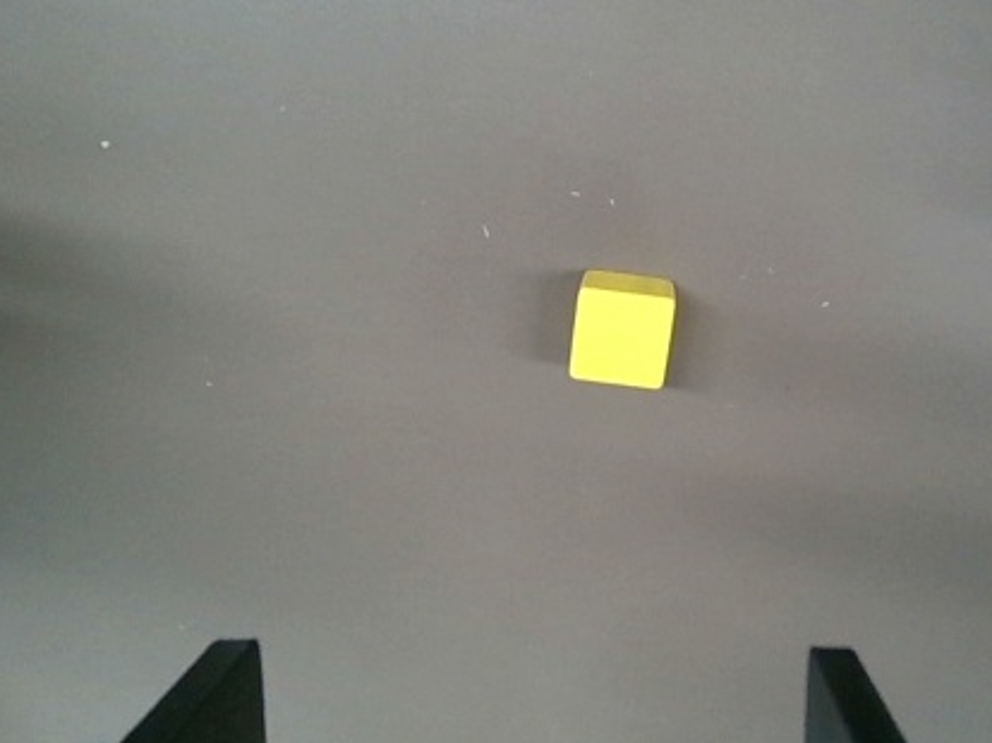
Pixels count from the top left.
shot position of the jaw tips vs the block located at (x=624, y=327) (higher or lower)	lower
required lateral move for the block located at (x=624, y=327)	right
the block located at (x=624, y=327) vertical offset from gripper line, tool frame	26 mm up
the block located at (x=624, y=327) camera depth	474 mm
